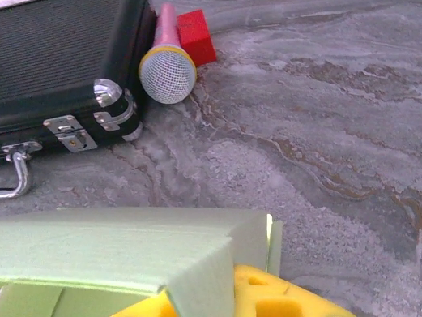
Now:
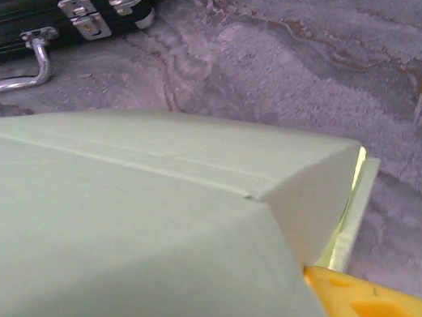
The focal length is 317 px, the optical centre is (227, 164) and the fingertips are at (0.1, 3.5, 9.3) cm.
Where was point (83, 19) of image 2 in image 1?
[69, 135]
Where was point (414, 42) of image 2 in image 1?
[406, 169]
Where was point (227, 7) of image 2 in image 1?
[215, 121]
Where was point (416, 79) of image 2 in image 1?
[413, 212]
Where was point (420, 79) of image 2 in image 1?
[417, 211]
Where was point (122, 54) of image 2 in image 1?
[107, 167]
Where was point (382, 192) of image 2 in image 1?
out of view
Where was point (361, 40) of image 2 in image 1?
[353, 165]
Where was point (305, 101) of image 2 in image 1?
[300, 233]
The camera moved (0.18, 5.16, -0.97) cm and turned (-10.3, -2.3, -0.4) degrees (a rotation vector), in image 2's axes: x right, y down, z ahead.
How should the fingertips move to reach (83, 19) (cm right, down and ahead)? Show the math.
In image 1: (69, 135)
Lens distortion: small
With the camera's turn undone = (69, 135) rotated by (10.3, 2.3, 0.4) degrees = (80, 76)
Disparity in y = 76 - 19 = 57 px
Pixels from centre = 76 - 164 = -88 px
Depth = (focal length * move down - pixels from centre * move ahead) / disparity = (317 * 5.16 - (-88) * (-0.97)) / 57 = (1635.72 - 85.36) / 57 = 1550.36 / 57 = 27.2 cm
Right of the camera: about -12.4 cm
Down from the camera: about -12.7 cm
Offset = (right, down, depth) - fingertips = (-12.4, -12.7, 27.2) - (0.1, 3.5, 9.3) = (-12.5, -16.2, 17.9) cm
Between the fingers? no
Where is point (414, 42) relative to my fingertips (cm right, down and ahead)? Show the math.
In image 1: (406, 169)
Lens distortion: small
With the camera's turn undone = (406, 169) rotated by (10.3, 2.3, 0.4) degrees = (426, 112)
Disparity in y = 112 - 42 = 70 px
Pixels from centre = 112 - 164 = -52 px
Depth = (focal length * move down - pixels from centre * move ahead) / disparity = (317 * 5.16 - (-52) * (-0.97)) / 70 = (1635.72 - 50.44) / 70 = 1585.28 / 70 = 22.6 cm
Right of the camera: about 13.5 cm
Down from the camera: about -8.9 cm
Offset = (right, down, depth) - fingertips = (13.5, -8.9, 22.6) - (0.1, 3.5, 9.3) = (13.4, -12.4, 13.3) cm
Between the fingers? no
